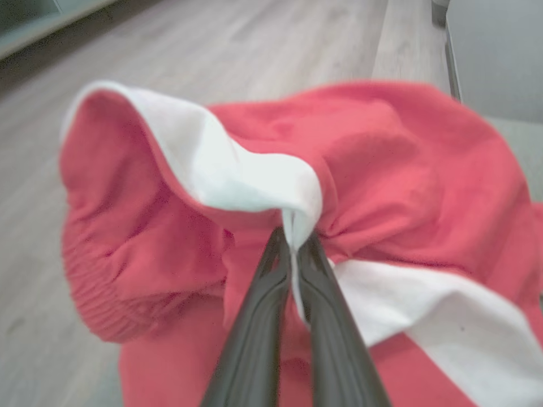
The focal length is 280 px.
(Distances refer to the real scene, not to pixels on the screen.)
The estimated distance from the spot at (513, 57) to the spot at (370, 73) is 0.8 meters.
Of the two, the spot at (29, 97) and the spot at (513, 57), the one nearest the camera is the spot at (513, 57).
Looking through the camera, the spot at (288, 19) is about 1.8 meters away.
